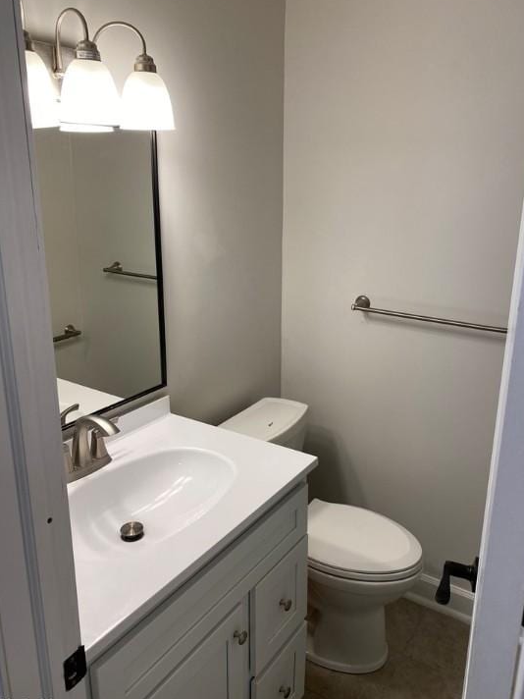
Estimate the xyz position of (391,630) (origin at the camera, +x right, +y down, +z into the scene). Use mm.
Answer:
(464, 1011, 2163)

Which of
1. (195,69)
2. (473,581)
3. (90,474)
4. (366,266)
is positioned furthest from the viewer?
(366,266)

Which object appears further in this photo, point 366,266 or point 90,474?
point 366,266

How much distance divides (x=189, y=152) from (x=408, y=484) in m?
1.39

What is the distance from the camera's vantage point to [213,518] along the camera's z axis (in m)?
1.31

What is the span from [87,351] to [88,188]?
1.37ft

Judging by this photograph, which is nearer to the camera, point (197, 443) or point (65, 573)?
point (65, 573)

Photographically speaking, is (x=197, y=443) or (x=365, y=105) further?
(x=365, y=105)

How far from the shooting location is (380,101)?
1938 mm

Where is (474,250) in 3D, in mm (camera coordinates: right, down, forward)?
(667, -309, 1879)

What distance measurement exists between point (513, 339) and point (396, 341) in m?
1.60

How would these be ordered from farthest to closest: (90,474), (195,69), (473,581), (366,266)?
1. (366,266)
2. (195,69)
3. (90,474)
4. (473,581)

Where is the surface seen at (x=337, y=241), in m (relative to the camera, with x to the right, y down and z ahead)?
(0.27, -0.39, 2.14)

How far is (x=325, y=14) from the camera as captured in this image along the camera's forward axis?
1.97 m

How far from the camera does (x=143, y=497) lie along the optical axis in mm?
1535

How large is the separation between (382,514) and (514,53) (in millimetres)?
1610

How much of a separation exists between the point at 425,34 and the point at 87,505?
5.39ft

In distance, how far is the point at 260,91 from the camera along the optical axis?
79.0 inches

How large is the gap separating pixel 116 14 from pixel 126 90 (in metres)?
0.20

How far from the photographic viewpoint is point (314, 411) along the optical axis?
93.5 inches

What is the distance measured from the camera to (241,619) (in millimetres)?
1406

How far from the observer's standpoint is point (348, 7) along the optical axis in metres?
1.92

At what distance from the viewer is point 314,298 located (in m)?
2.25
